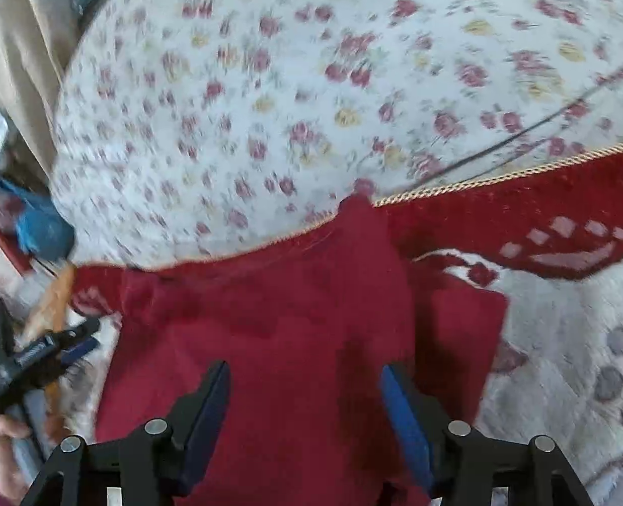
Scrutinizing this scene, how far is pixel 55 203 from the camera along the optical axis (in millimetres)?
714

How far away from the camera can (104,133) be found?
19.34 inches

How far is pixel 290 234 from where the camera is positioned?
0.41 metres

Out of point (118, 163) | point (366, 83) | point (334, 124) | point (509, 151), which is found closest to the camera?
point (509, 151)

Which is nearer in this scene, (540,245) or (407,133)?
(540,245)

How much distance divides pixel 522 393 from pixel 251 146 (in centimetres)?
37.4

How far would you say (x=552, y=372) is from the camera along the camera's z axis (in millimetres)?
132

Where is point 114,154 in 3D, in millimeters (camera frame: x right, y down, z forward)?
(-396, -212, 515)

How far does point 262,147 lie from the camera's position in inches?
14.29

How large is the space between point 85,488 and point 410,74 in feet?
1.19

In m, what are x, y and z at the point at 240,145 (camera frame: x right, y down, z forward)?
(-0.090, -0.140, 0.375)

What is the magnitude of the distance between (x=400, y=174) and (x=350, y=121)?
78 mm

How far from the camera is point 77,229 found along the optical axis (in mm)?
756

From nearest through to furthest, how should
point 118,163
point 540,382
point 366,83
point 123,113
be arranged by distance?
point 540,382 → point 366,83 → point 123,113 → point 118,163

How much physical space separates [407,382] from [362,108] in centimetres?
28.3

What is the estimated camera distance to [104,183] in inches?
22.31

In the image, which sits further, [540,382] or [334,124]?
[334,124]

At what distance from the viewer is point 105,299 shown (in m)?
0.54

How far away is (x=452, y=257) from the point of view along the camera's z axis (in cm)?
23.3

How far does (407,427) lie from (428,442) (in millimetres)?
16

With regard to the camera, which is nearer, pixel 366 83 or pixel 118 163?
pixel 366 83

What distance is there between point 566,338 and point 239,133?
39.7 cm

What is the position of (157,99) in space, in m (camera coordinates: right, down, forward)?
(-0.241, -0.252, 0.405)
